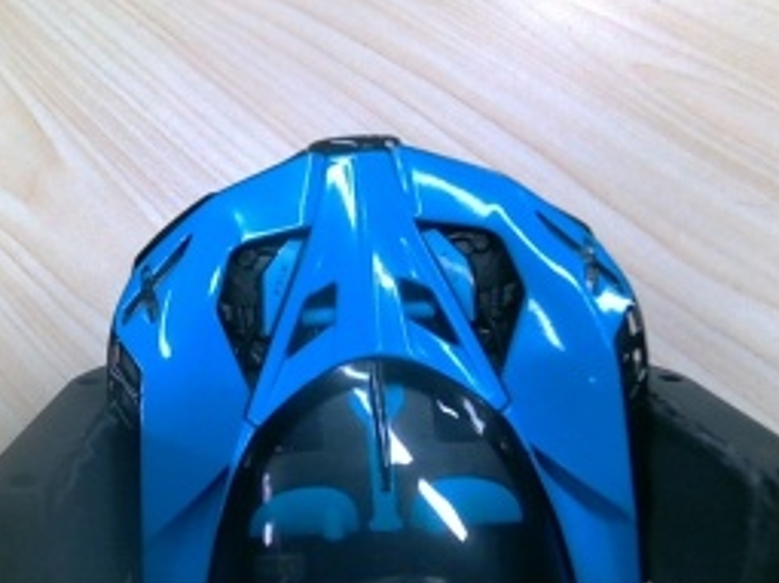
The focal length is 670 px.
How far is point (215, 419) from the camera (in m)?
0.077
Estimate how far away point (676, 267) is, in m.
0.197
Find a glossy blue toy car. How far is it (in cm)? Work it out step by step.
Position in the image: (377, 343)
Endpoints: (139, 434), (628, 429)
Apparent size = √((628 − 139)² + (434 − 429)²) = 489 px
Real size ≈ 5.7 cm
Distance = focal length × real size ÷ apparent size = 670 × 5.7 ÷ 489 = 7.8 cm
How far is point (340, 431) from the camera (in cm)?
7.5
